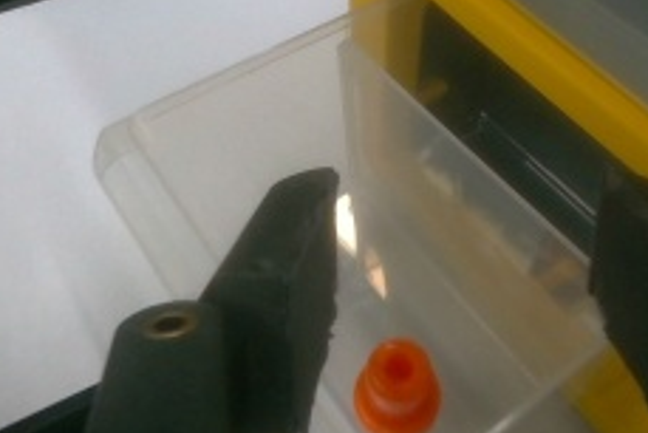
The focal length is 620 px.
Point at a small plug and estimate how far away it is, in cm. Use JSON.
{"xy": [397, 391], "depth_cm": 17.2}
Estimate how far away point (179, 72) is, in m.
0.319
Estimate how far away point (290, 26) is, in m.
0.347
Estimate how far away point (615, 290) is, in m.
0.099
